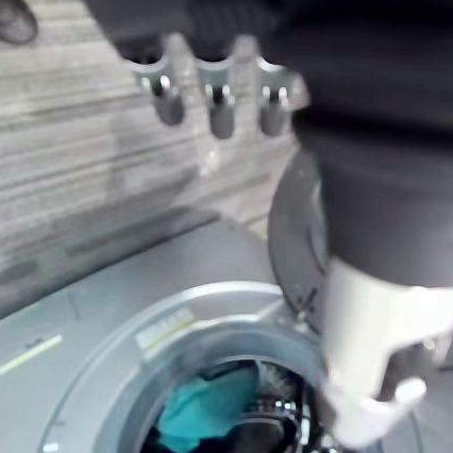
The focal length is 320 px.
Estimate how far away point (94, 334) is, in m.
0.520
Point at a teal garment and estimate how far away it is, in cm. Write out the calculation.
Pixel: (202, 409)
Edge pixels: (157, 430), (257, 386)
Size in pixels = √((257 - 157)² + (430 - 386)²) = 109 px
Physical size ≈ 16.0 cm
Distance from the camera = focal length × physical size / size in pixels = 320 × 16.0 / 109 = 47.0 cm
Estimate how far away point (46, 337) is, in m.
0.525
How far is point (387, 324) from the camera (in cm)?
6.6
